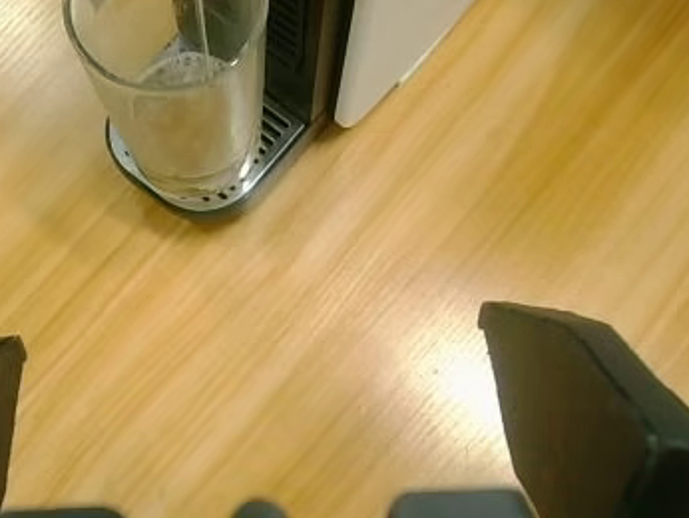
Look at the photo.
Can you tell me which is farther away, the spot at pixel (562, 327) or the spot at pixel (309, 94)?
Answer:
spot at pixel (309, 94)
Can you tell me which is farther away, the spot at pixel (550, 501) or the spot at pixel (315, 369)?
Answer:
spot at pixel (315, 369)
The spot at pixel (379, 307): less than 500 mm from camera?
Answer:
Yes.
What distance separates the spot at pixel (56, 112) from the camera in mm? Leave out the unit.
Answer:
325
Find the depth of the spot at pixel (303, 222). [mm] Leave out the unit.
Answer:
320
